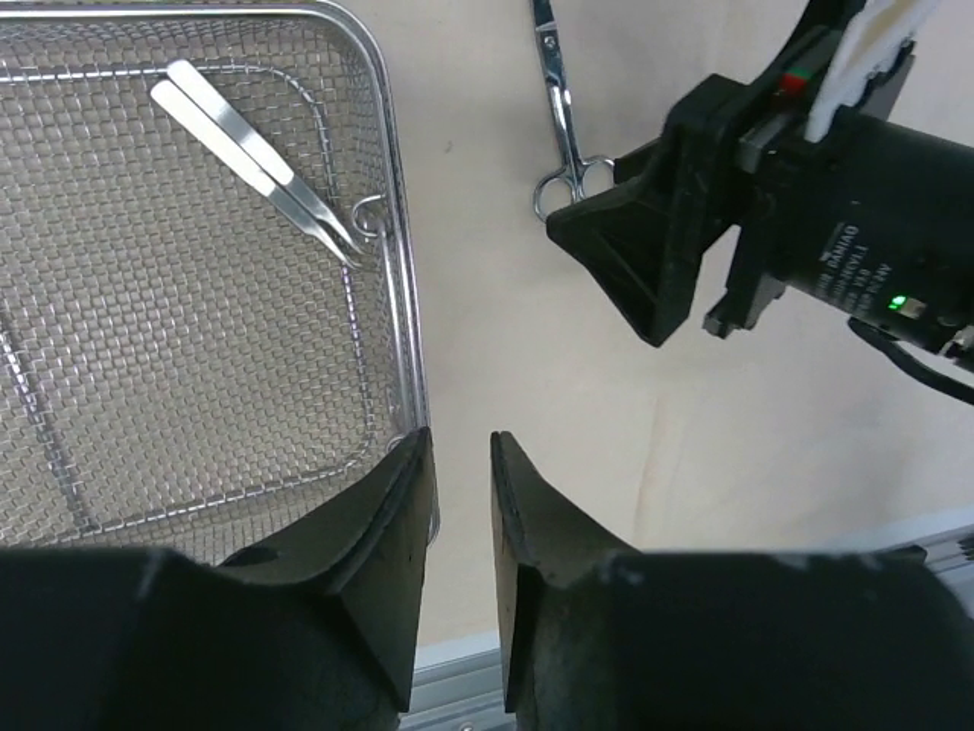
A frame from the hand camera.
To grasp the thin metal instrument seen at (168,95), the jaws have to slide left.
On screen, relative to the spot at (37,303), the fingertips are lower.
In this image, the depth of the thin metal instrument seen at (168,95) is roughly 244 mm.
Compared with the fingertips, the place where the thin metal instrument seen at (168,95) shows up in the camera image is higher.
